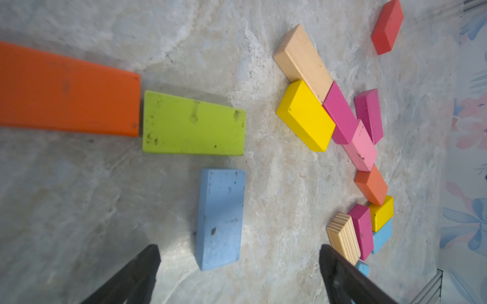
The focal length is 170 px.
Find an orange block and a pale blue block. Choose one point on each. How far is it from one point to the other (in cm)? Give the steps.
Orange block: pixel (65, 89), depth ≈ 6.9 cm
Pale blue block: pixel (221, 218), depth ≈ 10.9 cm
Offset in the image plane ≈ 8.6 cm
Depth offset = 10.9 - 6.9 = 4.0 cm
Distance = √(offset in the image plane² + depth offset²) = √(8.6² + 4.0²) = 9.5 cm
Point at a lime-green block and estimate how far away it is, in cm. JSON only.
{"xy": [193, 124], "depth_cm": 9.5}
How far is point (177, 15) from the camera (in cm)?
10.1
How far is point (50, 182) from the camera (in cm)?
7.9
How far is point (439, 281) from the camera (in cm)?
47.9
